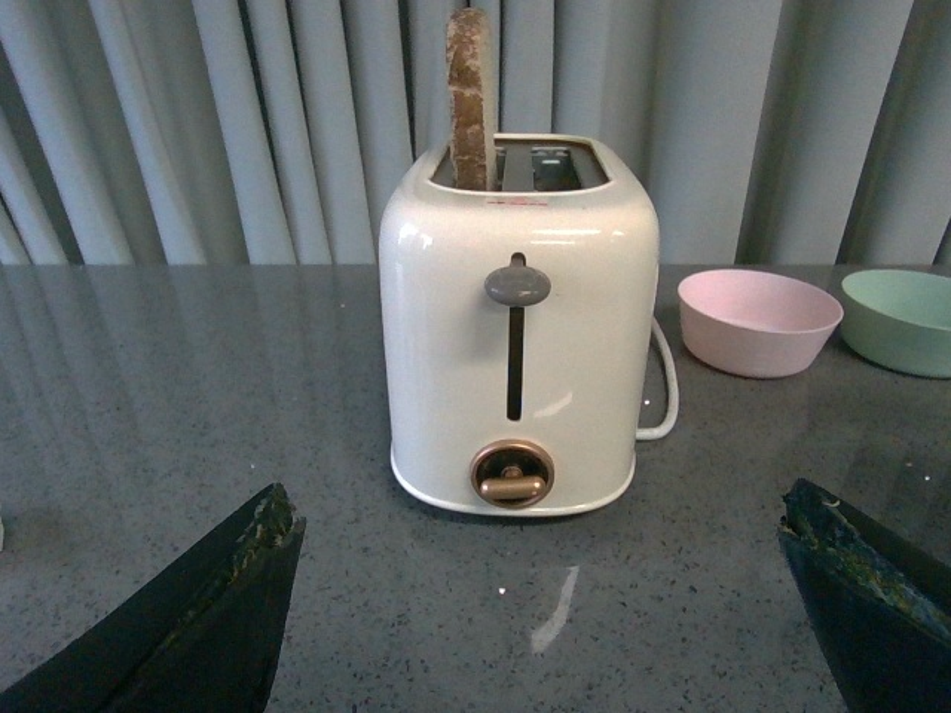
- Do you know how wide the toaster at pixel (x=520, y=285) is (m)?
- 0.117 meters
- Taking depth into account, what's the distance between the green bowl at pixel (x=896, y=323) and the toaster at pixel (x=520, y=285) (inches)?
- 13.7 inches
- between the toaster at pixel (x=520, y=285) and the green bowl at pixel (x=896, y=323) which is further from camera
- the green bowl
